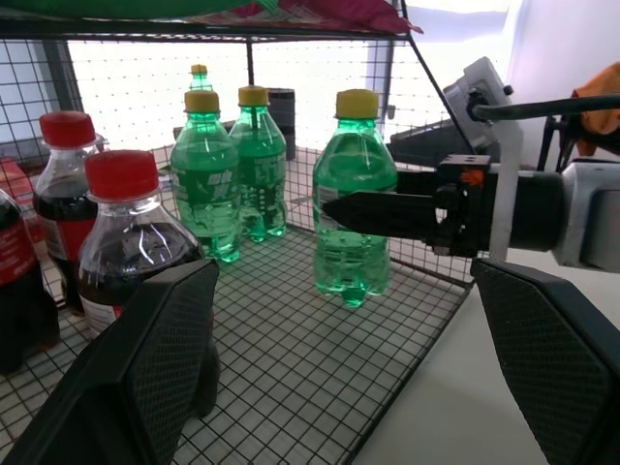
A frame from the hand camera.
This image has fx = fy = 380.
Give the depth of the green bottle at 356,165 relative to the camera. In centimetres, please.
25.5 centimetres, roughly.
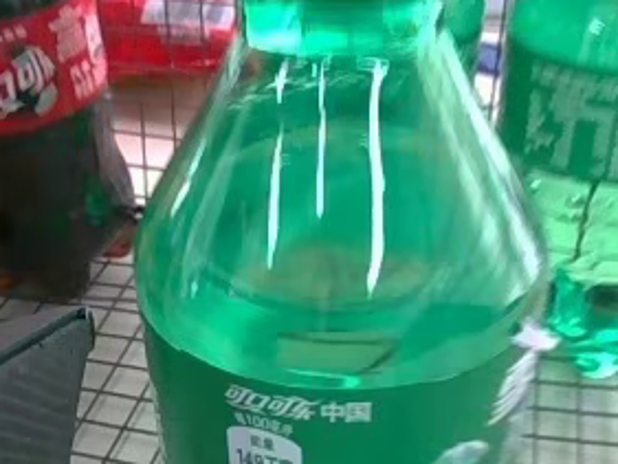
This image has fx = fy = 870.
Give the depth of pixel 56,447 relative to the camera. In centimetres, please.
8.8 centimetres, roughly.
